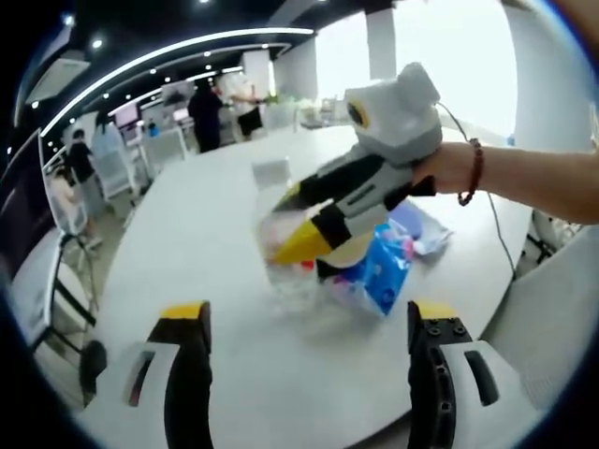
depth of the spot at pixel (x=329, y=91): 352 centimeters
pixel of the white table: (x=206, y=244)
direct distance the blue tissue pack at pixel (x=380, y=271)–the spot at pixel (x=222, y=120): 280 centimeters
